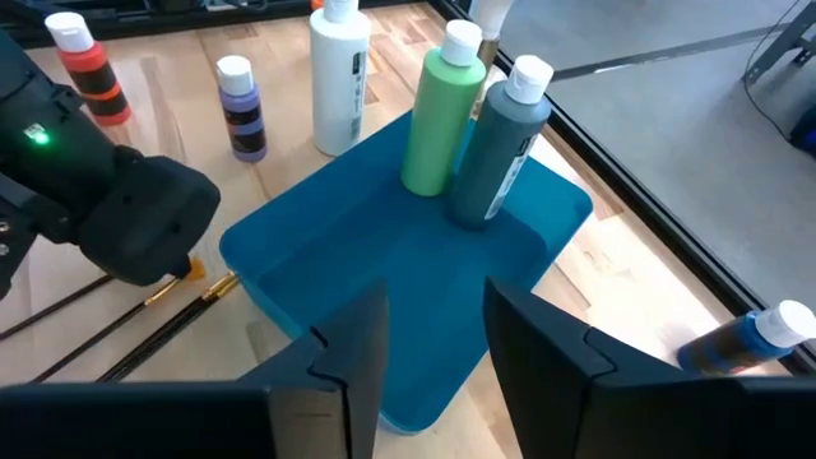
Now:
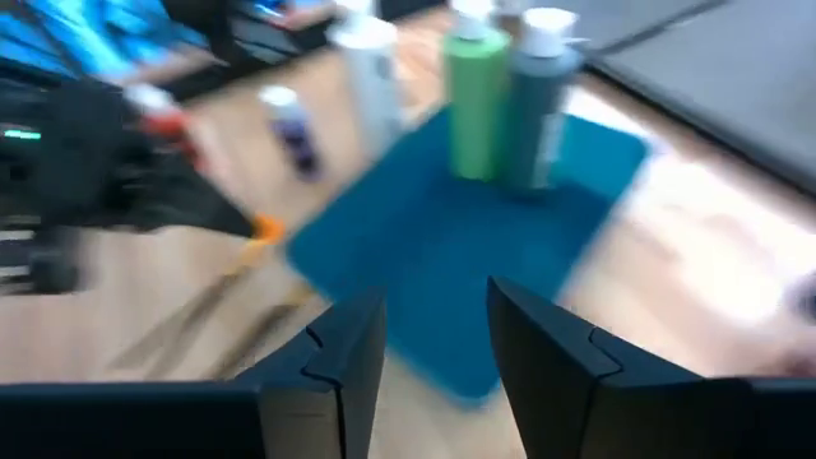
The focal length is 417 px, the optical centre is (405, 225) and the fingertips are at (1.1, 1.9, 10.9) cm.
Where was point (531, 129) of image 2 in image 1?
[497, 166]
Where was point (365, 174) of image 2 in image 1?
[316, 170]
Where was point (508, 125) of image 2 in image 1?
[471, 154]
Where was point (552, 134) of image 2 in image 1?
[514, 174]
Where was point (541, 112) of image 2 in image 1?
[512, 154]
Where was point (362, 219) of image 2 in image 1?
[305, 217]
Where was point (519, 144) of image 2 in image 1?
[477, 174]
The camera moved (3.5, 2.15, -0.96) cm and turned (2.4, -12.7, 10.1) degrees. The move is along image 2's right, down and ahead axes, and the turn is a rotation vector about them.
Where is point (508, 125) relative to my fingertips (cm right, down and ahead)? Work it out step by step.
Same point in image 1: (471, 154)
Lens distortion: small
Without the rotation = (471, 154) rotated by (-2.4, 12.7, -10.1) degrees = (556, 149)
Parallax in x = 556 - 508 = 48 px
Pixels from centre = 556 - 405 = 151 px
Depth = (focal length · move right - pixels from centre · move ahead) / parallax = (417 · 3.5 - 151 · (-0.96)) / 48 = (1459.5 - (-144.96)) / 48 = 1604.46 / 48 = 33.4 cm
Right of the camera = (x - centre x) · depth / focal length = (508 - 405) · 33.4 / 417 = 8.2 cm
Down from the camera = (y - centre y) · depth / focal length = (125 - 225) · 33.4 / 417 = -8.0 cm
From the fingertips = (right, down, depth) - fingertips = (8.2, -8.0, 33.4) - (1.1, 1.9, 10.9) = (7.1, -9.9, 22.5) cm
Between the fingers? no
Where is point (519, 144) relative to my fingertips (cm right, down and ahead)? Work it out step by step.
Same point in image 1: (477, 174)
Lens distortion: small
Without the rotation = (477, 174) rotated by (-2.4, 12.7, -10.1) degrees = (567, 168)
Parallax in x = 567 - 519 = 48 px
Pixels from centre = 567 - 405 = 162 px
Depth = (focal length · move right - pixels from centre · move ahead) / parallax = (417 · 3.5 - 162 · (-0.96)) / 48 = (1459.5 - (-155.52)) / 48 = 1615.02 / 48 = 33.6 cm
Right of the camera = (x - centre x) · depth / focal length = (519 - 405) · 33.6 / 417 = 9.2 cm
Down from the camera = (y - centre y) · depth / focal length = (144 - 225) · 33.6 / 417 = -6.5 cm
From the fingertips = (right, down, depth) - fingertips = (9.2, -6.5, 33.6) - (1.1, 1.9, 10.9) = (8.1, -8.4, 22.7) cm
Between the fingers? no
